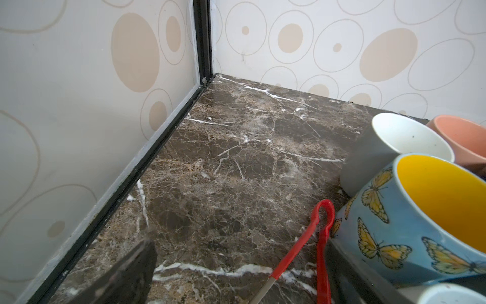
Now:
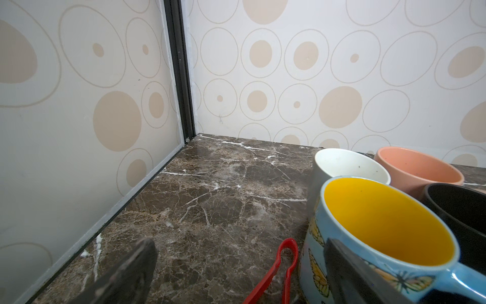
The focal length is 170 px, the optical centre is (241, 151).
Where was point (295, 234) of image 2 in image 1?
[327, 194]
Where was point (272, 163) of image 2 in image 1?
[301, 117]
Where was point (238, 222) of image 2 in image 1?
[272, 178]
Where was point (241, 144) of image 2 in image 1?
[267, 91]
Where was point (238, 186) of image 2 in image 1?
[268, 141]
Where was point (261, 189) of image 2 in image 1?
[291, 145]
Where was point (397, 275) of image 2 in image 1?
[471, 262]
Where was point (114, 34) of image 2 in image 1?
out of view
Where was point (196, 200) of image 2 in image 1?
[227, 152]
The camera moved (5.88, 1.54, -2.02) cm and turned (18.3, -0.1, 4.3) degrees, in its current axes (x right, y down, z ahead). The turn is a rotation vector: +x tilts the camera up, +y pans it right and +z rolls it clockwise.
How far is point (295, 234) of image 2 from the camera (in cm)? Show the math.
Match in image 1: (327, 194)
Lens distortion: small, but non-square pixels can throw off triangulation
Estimated depth ≈ 24.4 cm
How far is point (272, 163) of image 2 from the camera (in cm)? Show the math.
Match in image 1: (301, 117)
Lens distortion: small
With the camera's turn undone = (301, 117) rotated by (-18.3, 0.1, -4.3) degrees = (300, 167)
Disparity in x = 300 - 272 = 28 px
Pixels from centre = 300 - 241 = 59 px
Depth = (focal length × move right - pixels from centre × move ahead) / disparity = (170 × 5.88 - 59 × (-2.02)) / 28 = (999.6 - (-119.18)) / 28 = 1118.78 / 28 = 40.0 cm
